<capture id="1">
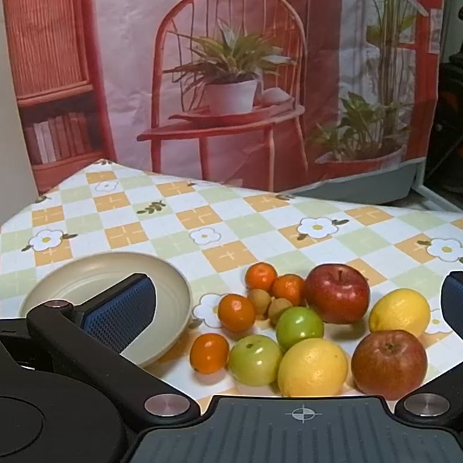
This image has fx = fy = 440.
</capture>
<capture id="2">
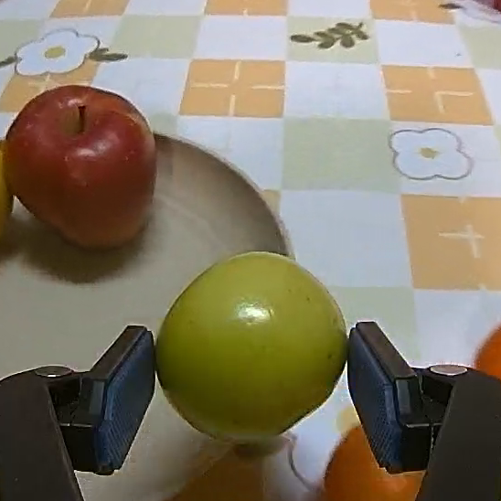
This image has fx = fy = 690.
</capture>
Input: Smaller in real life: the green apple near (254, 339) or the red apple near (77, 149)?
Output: the green apple
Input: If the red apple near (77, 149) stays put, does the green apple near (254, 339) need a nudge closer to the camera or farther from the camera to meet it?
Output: farther
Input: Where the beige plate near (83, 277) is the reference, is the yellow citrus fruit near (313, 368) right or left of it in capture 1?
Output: right
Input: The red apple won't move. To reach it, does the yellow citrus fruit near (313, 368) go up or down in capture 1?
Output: up
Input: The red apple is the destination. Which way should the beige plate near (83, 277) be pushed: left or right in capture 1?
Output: right
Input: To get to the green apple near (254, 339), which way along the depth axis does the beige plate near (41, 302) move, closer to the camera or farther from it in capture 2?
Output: closer
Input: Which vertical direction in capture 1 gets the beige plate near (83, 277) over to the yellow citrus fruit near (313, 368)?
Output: down
